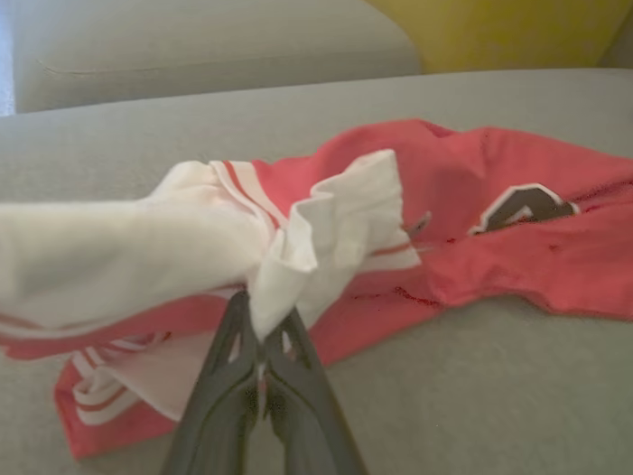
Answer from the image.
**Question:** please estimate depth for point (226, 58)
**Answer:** around 0.547 m

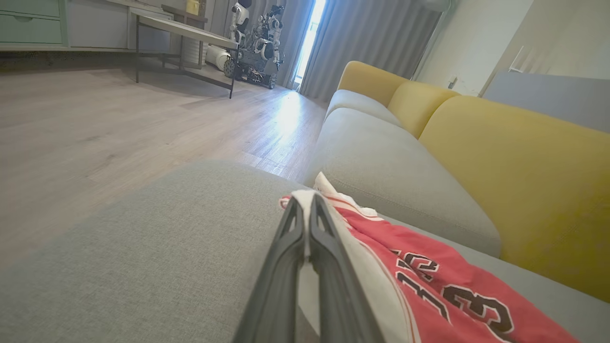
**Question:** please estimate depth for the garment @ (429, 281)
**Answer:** around 0.267 m

